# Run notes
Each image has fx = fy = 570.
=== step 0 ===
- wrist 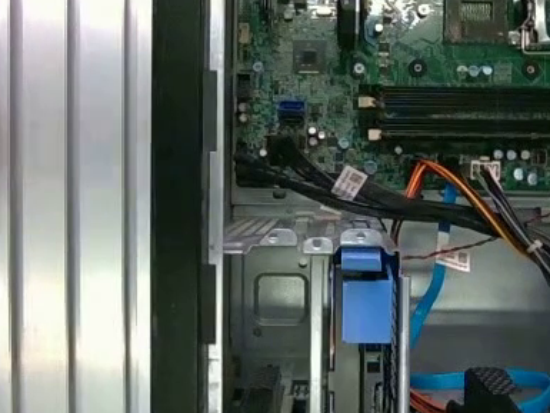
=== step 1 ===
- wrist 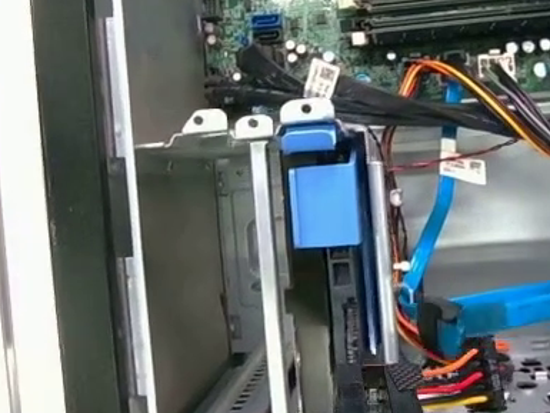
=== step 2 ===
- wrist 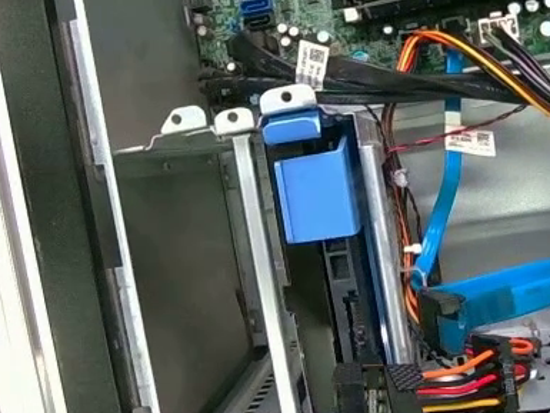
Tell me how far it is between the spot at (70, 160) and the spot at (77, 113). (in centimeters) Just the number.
1.5

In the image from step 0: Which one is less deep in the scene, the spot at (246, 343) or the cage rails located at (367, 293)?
cage rails located at (367, 293)

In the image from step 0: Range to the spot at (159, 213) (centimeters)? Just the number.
22.4

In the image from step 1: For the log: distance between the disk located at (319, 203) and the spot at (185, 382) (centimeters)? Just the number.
12.4

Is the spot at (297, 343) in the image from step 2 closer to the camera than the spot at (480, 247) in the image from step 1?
Yep

